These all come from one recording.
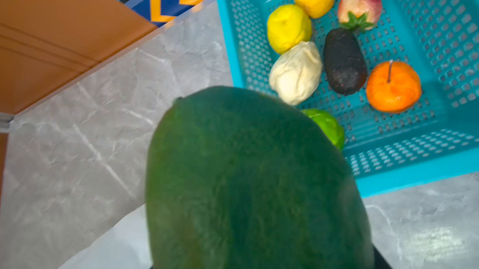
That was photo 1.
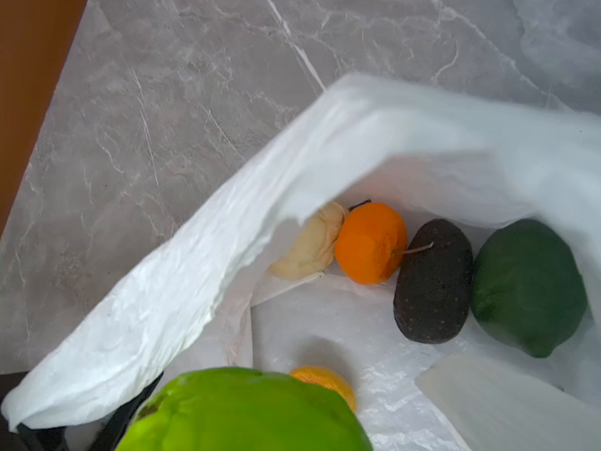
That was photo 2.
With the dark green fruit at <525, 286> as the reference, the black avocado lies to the left in the picture.
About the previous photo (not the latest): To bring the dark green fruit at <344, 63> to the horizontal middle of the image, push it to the left.
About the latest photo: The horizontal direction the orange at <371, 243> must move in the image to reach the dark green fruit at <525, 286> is right.
